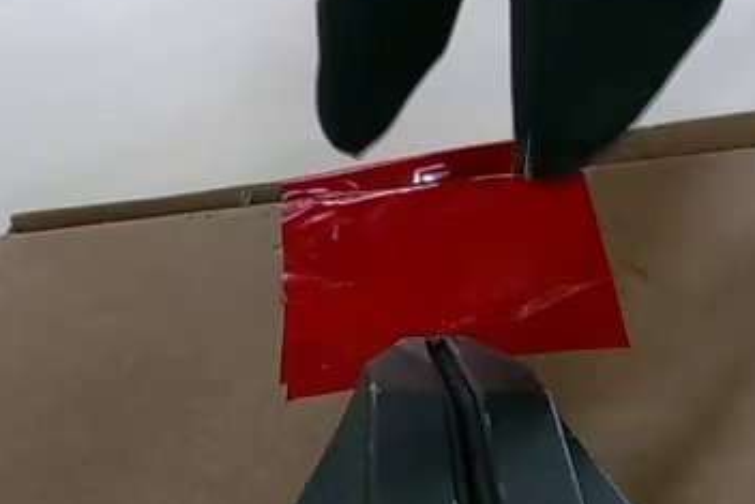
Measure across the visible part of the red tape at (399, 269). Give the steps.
Physical span: about 4.6 cm
Endpoints: (282, 289), (602, 237)
Span in pixels = sqrt((602 - 282)^2 + (289 - 237)^2) = 324 px
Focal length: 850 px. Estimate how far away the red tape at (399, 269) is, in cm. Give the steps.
Depth = focal length * physical span / span in pixels = 850 * 4.6 / 324 = 12.1 cm
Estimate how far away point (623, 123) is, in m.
0.116
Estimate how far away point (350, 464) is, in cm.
7.0
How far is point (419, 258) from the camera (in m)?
0.123
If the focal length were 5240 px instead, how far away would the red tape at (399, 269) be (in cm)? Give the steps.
Depth = focal length * physical span / span in pixels = 5240 * 4.6 / 324 = 74.4 cm
